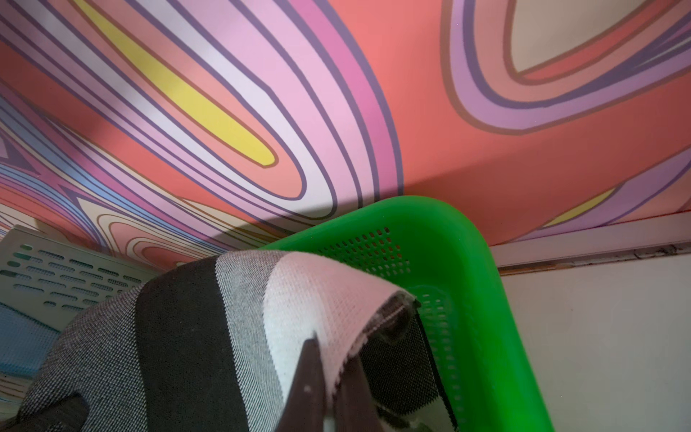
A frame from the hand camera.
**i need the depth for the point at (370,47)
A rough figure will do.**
13 cm

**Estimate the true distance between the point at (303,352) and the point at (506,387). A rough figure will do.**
12 cm

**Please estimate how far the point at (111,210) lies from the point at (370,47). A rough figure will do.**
34 cm

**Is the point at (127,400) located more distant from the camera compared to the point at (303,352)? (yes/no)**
yes

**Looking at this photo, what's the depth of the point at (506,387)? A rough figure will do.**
13 cm

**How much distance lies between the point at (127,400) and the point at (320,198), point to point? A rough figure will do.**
20 cm

